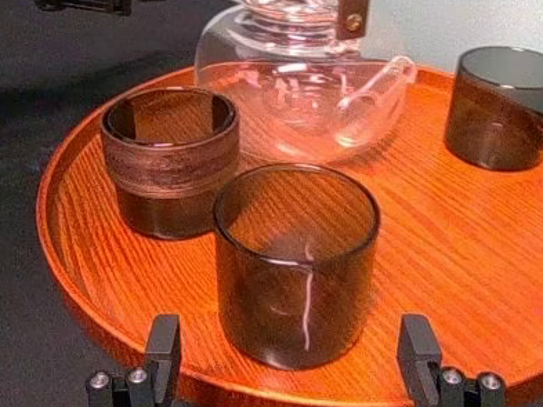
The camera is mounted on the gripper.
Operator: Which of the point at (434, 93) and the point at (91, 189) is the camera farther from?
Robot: The point at (434, 93).
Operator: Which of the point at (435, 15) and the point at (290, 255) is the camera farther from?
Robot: The point at (435, 15).
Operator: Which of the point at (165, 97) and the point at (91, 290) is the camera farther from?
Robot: The point at (165, 97).
